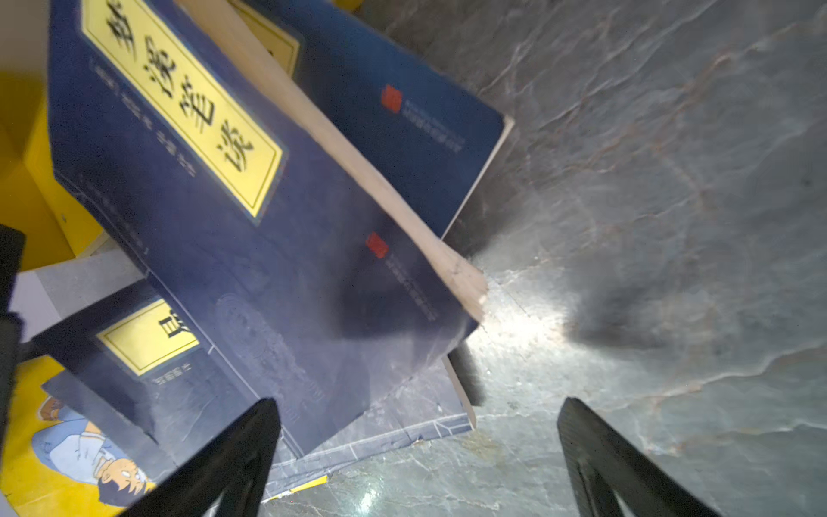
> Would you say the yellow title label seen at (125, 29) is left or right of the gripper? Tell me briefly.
Hmm, left.
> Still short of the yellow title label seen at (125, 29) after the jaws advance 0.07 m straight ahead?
No
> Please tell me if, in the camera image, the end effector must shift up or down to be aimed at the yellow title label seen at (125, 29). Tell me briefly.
Up.
